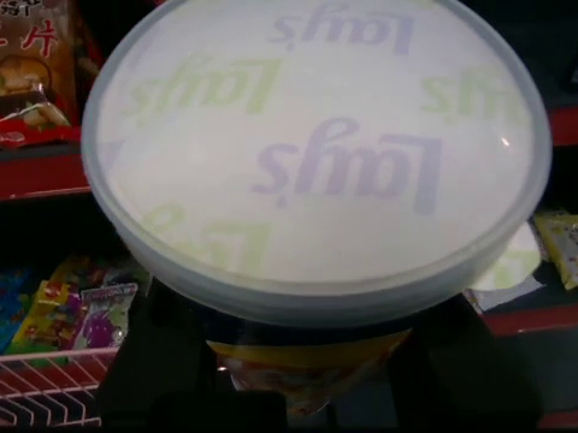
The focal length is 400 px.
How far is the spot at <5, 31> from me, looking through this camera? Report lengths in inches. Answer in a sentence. The estimated depth of the spot at <5, 31> from the camera is 16 in.
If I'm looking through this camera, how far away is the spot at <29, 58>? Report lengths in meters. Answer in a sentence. Relative to the camera, the spot at <29, 58> sits at a depth of 0.40 m.
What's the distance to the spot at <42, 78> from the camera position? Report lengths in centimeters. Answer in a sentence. The camera sees the spot at <42, 78> at a depth of 39 cm.
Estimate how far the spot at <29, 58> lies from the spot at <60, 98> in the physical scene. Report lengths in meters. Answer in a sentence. From the spot at <60, 98> to the spot at <29, 58> it is 0.05 m.
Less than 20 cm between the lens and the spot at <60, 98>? No.
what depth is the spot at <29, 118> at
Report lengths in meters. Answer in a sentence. Measured from the camera, the spot at <29, 118> is 0.38 m away.
